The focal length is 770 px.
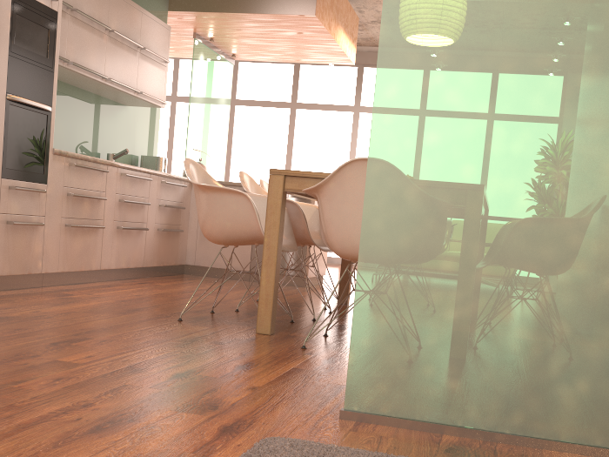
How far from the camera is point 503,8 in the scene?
2.11m

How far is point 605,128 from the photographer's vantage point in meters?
2.04

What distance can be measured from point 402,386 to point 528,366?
0.35 metres

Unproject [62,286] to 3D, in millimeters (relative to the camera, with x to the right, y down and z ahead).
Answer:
(-1619, 391, 5139)

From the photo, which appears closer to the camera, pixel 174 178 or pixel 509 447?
pixel 509 447

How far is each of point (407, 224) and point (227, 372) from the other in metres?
0.96

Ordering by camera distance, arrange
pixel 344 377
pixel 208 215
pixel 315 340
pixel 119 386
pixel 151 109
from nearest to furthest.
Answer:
pixel 119 386 → pixel 344 377 → pixel 315 340 → pixel 208 215 → pixel 151 109

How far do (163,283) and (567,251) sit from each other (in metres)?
4.45

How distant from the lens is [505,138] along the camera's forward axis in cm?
210

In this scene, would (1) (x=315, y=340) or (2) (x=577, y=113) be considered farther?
(1) (x=315, y=340)

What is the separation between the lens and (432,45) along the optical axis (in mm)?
2155

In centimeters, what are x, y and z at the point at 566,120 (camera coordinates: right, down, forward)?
(70, -29, 206)

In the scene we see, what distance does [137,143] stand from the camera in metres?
7.65

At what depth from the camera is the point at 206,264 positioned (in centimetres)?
720

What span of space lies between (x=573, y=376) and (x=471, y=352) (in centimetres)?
28

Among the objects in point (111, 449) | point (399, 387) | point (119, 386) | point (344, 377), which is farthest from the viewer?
point (344, 377)

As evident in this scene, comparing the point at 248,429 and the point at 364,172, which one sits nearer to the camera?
the point at 248,429

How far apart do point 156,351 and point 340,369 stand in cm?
74

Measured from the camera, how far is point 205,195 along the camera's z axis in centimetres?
396

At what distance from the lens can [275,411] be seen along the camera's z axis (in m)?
2.21

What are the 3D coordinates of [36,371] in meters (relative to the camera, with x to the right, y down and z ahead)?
(-0.87, 0.46, 2.47)

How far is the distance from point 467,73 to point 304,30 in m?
6.47

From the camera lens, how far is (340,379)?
9.16 ft
